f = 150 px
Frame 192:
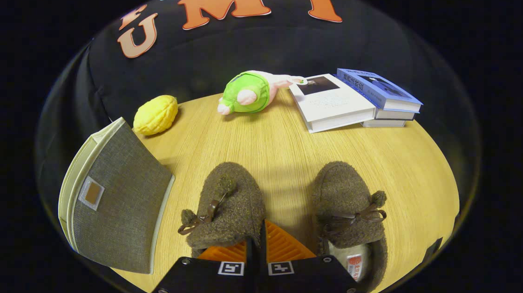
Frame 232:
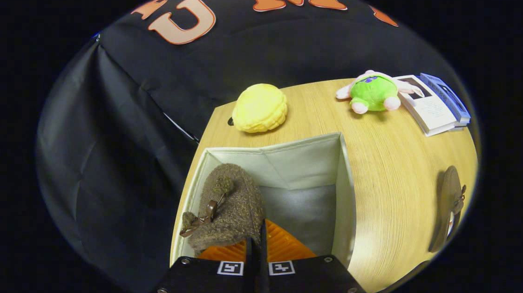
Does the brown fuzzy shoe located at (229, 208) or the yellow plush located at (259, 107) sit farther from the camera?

yellow plush

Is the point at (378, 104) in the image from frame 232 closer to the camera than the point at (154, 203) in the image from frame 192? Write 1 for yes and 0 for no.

0

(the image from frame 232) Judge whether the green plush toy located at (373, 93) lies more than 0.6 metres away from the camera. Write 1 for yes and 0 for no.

0

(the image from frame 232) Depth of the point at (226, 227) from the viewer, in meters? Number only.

0.100

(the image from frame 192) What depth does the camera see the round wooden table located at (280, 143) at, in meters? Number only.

0.307

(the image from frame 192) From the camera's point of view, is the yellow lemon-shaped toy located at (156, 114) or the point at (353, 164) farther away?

yellow lemon-shaped toy located at (156, 114)

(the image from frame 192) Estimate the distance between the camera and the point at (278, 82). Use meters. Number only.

0.337

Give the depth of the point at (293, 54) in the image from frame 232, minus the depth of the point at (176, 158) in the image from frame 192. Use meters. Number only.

0.132

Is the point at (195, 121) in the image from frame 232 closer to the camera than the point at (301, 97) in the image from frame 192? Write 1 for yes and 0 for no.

0

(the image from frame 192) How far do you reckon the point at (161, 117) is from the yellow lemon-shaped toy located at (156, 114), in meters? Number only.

0.023

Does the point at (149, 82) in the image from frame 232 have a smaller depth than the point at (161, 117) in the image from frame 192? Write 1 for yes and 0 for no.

0

